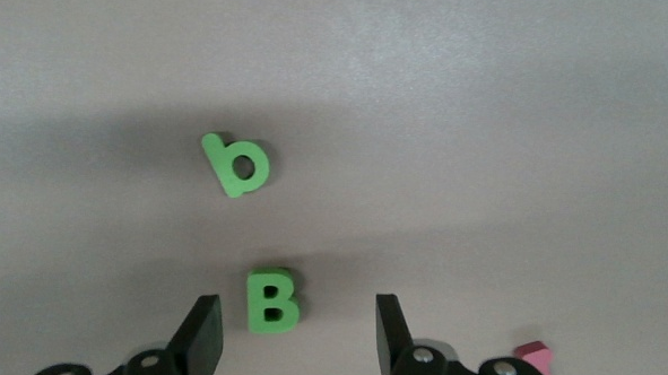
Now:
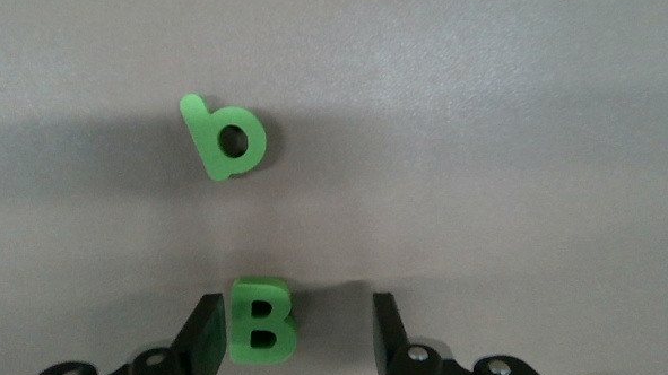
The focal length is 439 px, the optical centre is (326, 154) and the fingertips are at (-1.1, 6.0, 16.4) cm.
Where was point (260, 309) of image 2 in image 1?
[269, 291]
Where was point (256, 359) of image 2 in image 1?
[267, 329]
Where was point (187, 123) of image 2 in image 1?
[206, 153]
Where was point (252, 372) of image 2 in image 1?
[265, 339]
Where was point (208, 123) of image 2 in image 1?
[223, 154]
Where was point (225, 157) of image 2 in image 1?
[238, 179]
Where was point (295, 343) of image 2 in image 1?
[298, 316]
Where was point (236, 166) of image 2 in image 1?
[247, 186]
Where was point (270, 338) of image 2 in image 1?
[278, 313]
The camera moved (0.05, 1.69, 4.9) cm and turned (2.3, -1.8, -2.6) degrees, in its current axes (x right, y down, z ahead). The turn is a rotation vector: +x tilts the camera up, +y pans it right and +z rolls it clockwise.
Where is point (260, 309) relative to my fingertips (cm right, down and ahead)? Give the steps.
In image 1: (269, 291)
Lens distortion: small
With the camera's turn undone = (269, 291) rotated by (-2.3, 1.8, 2.6) degrees = (276, 308)
Disparity in x = 276 - 260 = 16 px
Pixels from centre = 276 - 326 = -50 px
Depth = (focal length * move right - pixels from centre * move ahead) / disparity = (439 * 0.05 - (-50) * 4.9) / 16 = (21.95 - (-245)) / 16 = 266.95 / 16 = 16.7 cm
Right of the camera = (x - centre x) * depth / focal length = (260 - 326) * 16.7 / 439 = -2.5 cm
Down from the camera = (y - centre y) * depth / focal length = (309 - 154) * 16.7 / 439 = 5.9 cm
From the fingertips = (right, down, depth) - fingertips = (-2.5, 5.9, 16.7) - (-1.1, 6.0, 16.4) = (-1.4, -0.1, 0.3) cm
Between the fingers? yes
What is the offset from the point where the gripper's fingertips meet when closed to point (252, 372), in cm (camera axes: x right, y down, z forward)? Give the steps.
In image 1: (265, 339)
Lens distortion: small
With the camera's turn undone = (265, 339) rotated by (-2.3, 1.8, 2.6) degrees = (269, 357)
Disparity in x = 269 - 252 = 17 px
Pixels from centre = 269 - 326 = -57 px
Depth = (focal length * move right - pixels from centre * move ahead) / disparity = (439 * 0.05 - (-57) * 4.9) / 17 = (21.95 - (-279.3)) / 17 = 301.25 / 17 = 17.7 cm
Right of the camera = (x - centre x) * depth / focal length = (252 - 326) * 17.7 / 439 = -3.0 cm
Down from the camera = (y - centre y) * depth / focal length = (372 - 154) * 17.7 / 439 = 8.8 cm
From the fingertips = (right, down, depth) - fingertips = (-3.0, 8.8, 17.7) - (-1.1, 6.0, 16.4) = (-1.9, 2.8, 1.3) cm
Between the fingers? no
